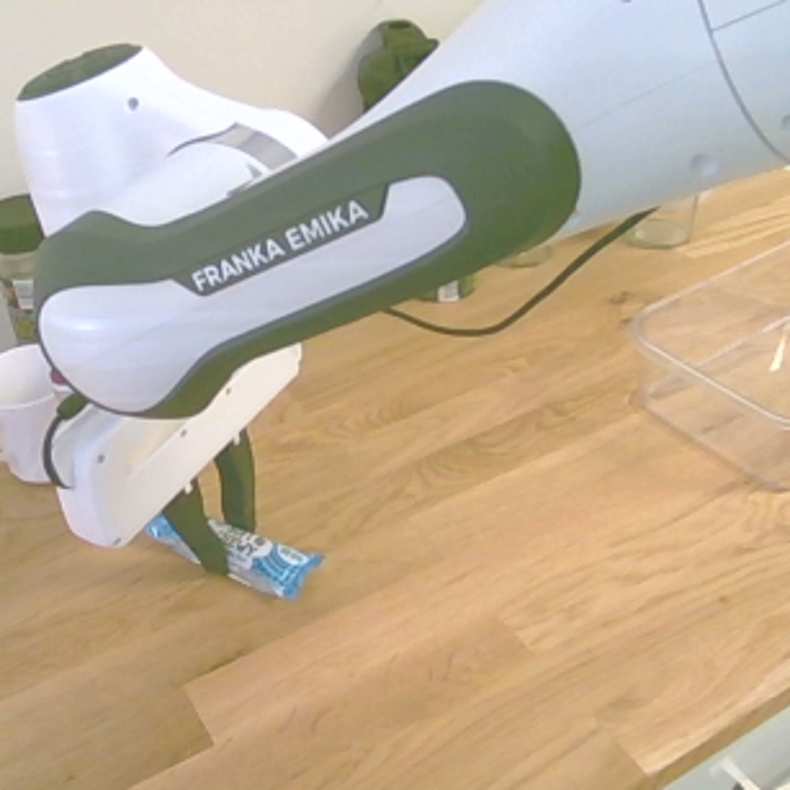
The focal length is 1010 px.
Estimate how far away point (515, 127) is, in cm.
31.3
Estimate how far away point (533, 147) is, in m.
0.315
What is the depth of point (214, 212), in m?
0.378
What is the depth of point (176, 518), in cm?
64.7
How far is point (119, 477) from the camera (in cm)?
57.2
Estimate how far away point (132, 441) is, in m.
0.574
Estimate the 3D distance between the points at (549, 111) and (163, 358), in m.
0.182
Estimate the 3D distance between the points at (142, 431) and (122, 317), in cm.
18.2
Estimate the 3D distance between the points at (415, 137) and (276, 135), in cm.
16.4
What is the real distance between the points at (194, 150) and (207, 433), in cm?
21.0
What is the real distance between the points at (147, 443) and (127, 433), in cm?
2.3
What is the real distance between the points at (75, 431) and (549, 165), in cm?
32.9
